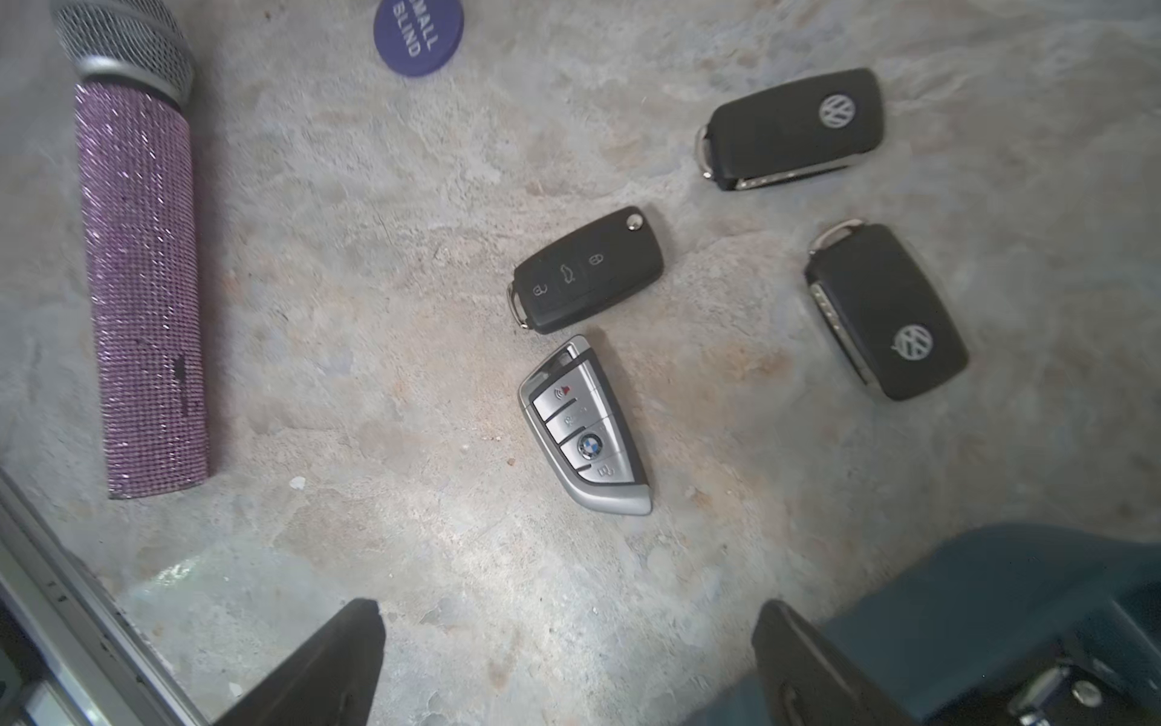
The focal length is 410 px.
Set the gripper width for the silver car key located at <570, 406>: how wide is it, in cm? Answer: My estimate is 3.8 centimetres.
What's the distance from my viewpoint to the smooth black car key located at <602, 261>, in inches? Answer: Its depth is about 7.1 inches.
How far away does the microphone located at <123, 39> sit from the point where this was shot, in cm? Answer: Around 20.7 centimetres.
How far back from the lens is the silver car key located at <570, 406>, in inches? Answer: The camera is 7.2 inches from the silver car key located at <570, 406>.
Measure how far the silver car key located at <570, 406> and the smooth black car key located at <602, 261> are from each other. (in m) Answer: Looks like 0.062 metres.
